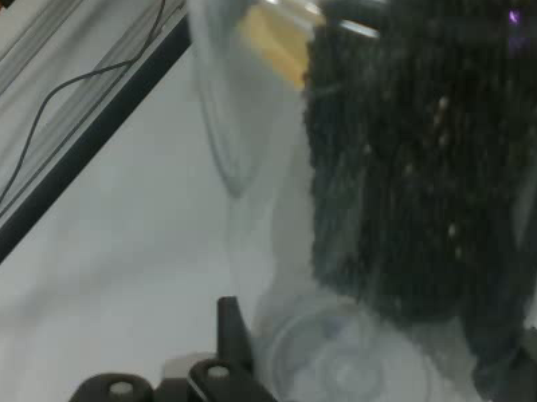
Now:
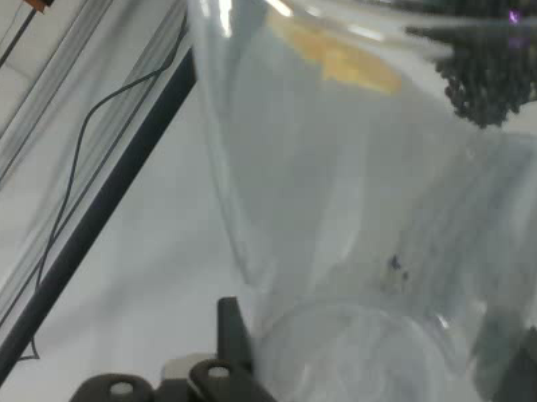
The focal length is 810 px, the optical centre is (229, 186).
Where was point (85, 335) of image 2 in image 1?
out of view
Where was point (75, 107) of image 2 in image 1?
[19, 112]
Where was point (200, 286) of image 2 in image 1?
[128, 297]
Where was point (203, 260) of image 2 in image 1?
[134, 272]
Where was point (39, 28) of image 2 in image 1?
out of view
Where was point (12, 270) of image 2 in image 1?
out of view
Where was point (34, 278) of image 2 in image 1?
out of view
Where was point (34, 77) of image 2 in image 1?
out of view
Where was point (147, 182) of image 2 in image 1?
[85, 191]
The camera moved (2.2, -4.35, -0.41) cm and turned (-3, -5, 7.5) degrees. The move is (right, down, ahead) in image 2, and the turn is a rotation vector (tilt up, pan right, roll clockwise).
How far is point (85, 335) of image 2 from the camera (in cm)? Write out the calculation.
Match in image 1: out of view, so can't triangulate
Depth by eye ≈ 168.6 cm
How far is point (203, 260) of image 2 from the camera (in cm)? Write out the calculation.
Match in image 1: (134, 272)
Lens distortion: small
With the camera's turn undone = (134, 272) rotated by (3, 5, -7.5) degrees = (214, 236)
Shift in y = 236 − 260 = -24 px
Pixels from centre = 236 − 186 = 50 px
Depth = (focal length × move down − pixels from centre × move ahead) / shift = (810 × (-4.35) − 50 × (-0.41)) / (-24) = (-3523.5 − (-20.5)) / (-24) = -3503 / (-24) = 146.0 cm
